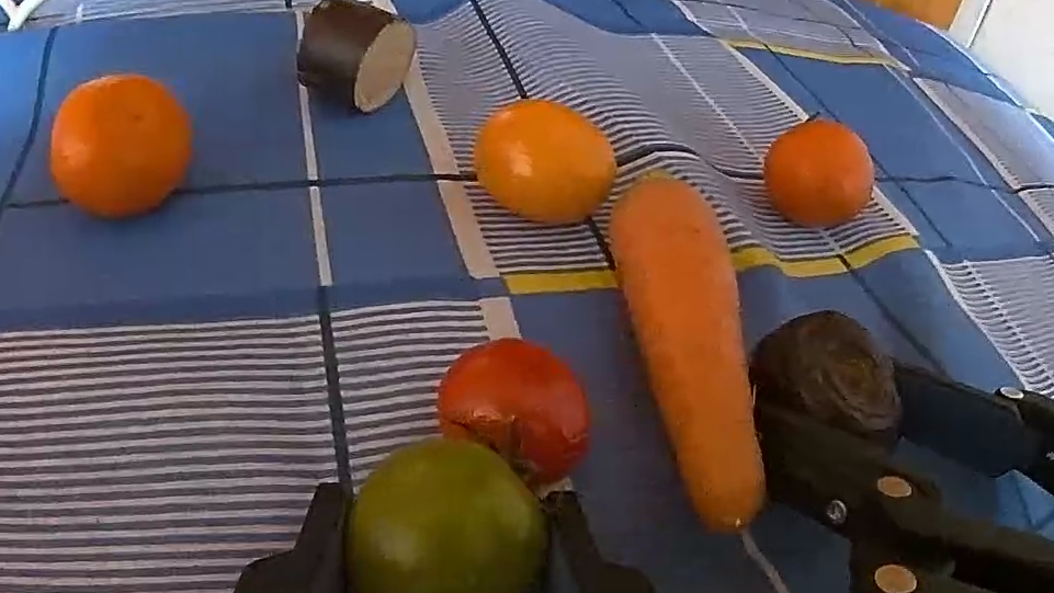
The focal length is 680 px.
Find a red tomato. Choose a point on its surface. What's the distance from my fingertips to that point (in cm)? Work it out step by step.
Where the fingertips would meet: pixel (439, 506), depth ~ 13.1 cm
Red tomato: pixel (510, 396), depth ~ 12.2 cm
Ahead = object depth - fingertip depth = 12.2 - 13.1 = -0.9 cm
Right of the fingertips ~ 1.3 cm
Down from the fingertips ~ -2.3 cm
Straight-line distance = sqrt(ahead**2 + right**2 + down**2) = sqrt((-0.9)**2 + 1.3**2 + (-2.3)**2) = 2.8 cm
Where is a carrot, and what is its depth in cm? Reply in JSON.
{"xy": [675, 266], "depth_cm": 15.3}
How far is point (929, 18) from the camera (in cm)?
51.1
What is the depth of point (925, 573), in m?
0.076
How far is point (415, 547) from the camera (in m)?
0.098
